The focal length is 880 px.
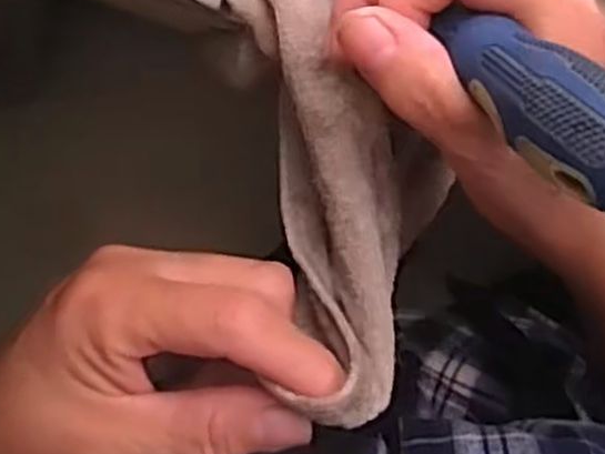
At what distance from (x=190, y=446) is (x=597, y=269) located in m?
0.140

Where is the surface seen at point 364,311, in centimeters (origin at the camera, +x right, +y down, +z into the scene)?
(2.0, 2.6, 27.9)

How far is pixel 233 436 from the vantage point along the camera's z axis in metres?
0.273

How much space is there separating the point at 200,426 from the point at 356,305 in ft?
0.192

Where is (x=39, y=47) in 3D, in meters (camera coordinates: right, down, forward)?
(-0.381, -0.264, 1.312)

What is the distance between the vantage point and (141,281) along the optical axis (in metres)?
0.273

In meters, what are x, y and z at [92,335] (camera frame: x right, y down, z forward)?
(-0.060, 0.031, 0.267)

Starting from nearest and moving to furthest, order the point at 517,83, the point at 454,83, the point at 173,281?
the point at 517,83, the point at 454,83, the point at 173,281

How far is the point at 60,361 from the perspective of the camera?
271 mm

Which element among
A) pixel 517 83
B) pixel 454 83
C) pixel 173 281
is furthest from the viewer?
pixel 173 281

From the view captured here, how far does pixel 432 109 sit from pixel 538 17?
39 mm

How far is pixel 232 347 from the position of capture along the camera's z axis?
259mm

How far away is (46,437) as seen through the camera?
274mm

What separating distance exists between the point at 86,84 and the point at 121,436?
1.201 meters

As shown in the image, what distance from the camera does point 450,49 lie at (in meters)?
0.243

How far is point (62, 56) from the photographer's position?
4.411ft

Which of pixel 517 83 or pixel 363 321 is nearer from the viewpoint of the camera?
pixel 517 83

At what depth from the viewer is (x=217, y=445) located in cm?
27.5

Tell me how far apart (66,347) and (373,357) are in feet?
0.297

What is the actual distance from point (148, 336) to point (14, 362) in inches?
1.81

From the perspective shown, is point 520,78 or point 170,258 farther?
point 170,258

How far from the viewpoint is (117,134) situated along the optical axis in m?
1.498

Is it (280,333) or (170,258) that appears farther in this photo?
(170,258)
